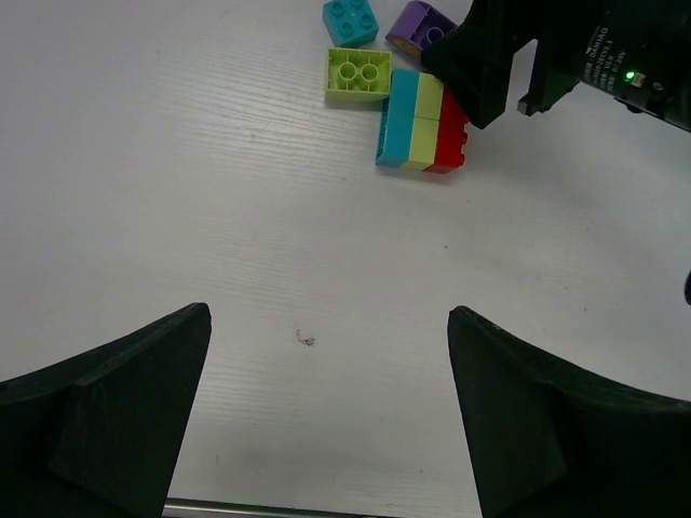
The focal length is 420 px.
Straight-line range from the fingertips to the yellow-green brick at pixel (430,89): 22 cm.
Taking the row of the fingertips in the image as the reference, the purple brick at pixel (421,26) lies above it.
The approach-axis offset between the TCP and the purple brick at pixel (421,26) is 25 cm.
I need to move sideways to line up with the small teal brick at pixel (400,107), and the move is 5 cm to the right.
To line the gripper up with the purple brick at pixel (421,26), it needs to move 6 cm to the right.
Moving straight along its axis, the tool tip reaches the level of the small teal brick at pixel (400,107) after 19 cm.
